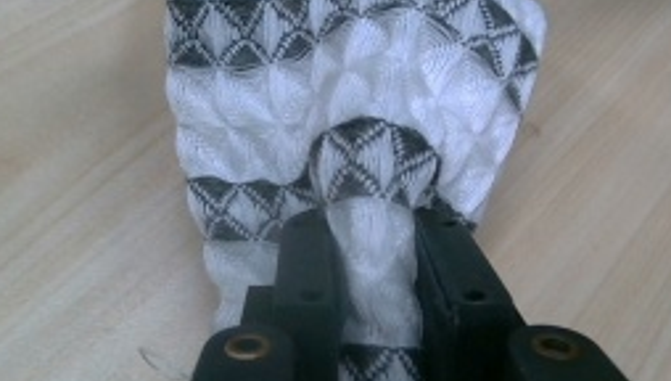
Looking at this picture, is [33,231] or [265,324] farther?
[33,231]

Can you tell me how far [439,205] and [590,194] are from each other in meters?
0.10

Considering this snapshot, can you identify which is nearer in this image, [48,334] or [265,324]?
[265,324]

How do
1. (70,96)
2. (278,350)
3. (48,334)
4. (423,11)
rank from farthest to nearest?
(70,96) > (48,334) > (423,11) > (278,350)

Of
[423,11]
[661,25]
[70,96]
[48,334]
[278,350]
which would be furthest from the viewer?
[661,25]

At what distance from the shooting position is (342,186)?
93 millimetres

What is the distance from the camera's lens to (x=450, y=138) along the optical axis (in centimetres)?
10.0

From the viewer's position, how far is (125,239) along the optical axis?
0.14 m

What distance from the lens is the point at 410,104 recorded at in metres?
0.10

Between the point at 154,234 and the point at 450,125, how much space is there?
0.275ft

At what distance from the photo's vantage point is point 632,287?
164mm

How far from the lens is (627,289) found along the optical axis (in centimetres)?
16.4

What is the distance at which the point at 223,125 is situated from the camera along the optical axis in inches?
4.17

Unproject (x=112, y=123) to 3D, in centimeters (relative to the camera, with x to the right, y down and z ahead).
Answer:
(-6.2, -1.9, 15.8)

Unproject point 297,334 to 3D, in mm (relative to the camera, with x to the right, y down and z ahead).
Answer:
(-5, 19, 74)

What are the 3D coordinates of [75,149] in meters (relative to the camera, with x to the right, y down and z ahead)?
(-0.070, -0.011, 0.152)

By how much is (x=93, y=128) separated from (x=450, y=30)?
10.3 cm

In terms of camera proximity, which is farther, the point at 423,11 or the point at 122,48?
the point at 122,48

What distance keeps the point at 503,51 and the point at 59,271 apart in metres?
0.11

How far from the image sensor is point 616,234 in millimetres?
171

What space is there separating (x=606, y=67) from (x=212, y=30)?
5.99 inches

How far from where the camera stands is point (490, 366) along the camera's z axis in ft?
0.25

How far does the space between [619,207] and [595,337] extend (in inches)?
1.68
